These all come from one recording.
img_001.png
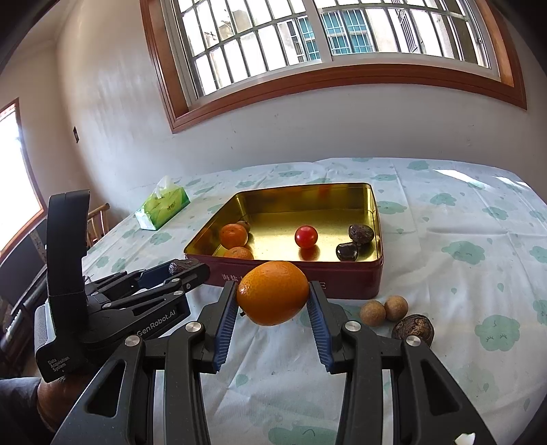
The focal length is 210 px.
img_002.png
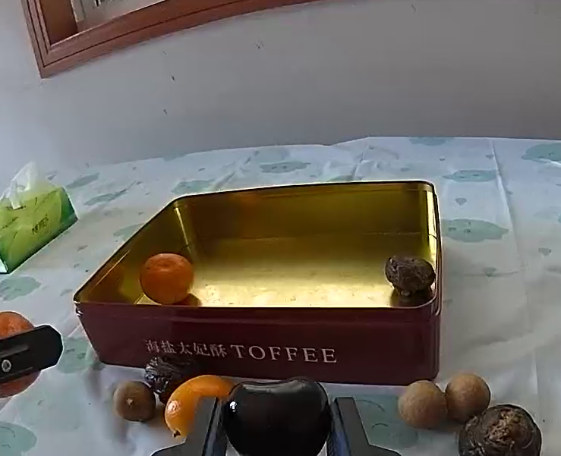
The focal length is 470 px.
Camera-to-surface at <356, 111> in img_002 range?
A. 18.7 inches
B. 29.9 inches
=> B
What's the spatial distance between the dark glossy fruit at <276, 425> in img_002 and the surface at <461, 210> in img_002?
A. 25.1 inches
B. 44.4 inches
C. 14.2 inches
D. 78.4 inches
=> C
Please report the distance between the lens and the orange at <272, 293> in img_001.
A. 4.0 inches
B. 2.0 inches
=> A
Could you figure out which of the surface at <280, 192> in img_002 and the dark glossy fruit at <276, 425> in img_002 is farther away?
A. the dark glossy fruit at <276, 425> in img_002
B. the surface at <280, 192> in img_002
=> B
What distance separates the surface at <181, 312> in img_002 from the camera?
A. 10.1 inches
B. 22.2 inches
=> A
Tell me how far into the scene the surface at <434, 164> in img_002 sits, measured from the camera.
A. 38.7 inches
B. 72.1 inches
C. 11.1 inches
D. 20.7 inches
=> D
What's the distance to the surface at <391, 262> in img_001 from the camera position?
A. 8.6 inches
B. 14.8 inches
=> A
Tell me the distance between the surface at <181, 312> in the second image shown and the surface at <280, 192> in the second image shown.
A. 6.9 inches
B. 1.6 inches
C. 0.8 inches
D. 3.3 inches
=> A
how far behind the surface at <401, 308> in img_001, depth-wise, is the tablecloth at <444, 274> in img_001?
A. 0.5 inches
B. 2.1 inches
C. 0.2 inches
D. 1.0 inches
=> D
